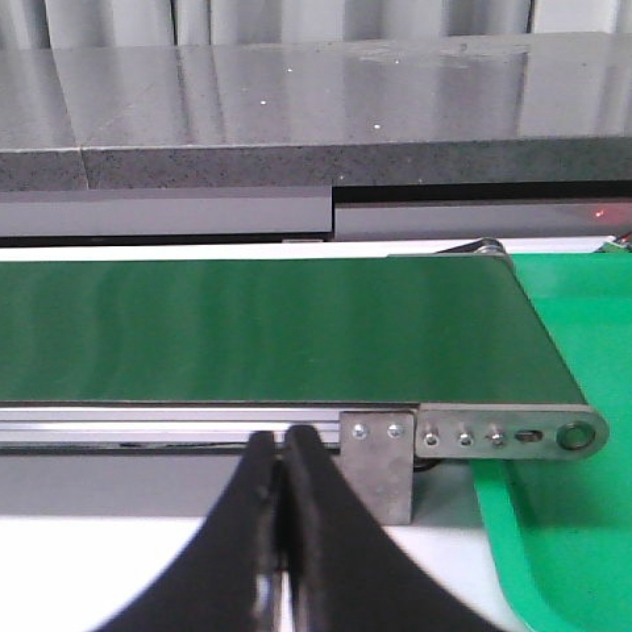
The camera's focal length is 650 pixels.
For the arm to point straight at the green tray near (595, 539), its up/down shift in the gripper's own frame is 0.137 m down.
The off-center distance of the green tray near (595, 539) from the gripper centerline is 0.142 m right.
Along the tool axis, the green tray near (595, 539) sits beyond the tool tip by 0.147 m.
